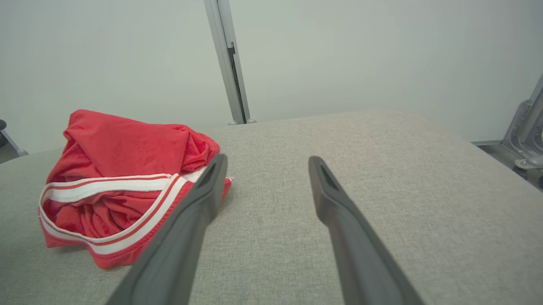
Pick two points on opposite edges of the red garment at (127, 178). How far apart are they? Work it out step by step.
Actual size ≈ 16.4 cm
Edge pixels: (95, 262), (148, 124)
Size in pixels = sqrt((148 - 95)^2 + (262 - 124)^2) = 148 px
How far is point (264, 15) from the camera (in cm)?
59.1
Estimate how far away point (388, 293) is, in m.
0.051
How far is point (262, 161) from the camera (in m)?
0.316
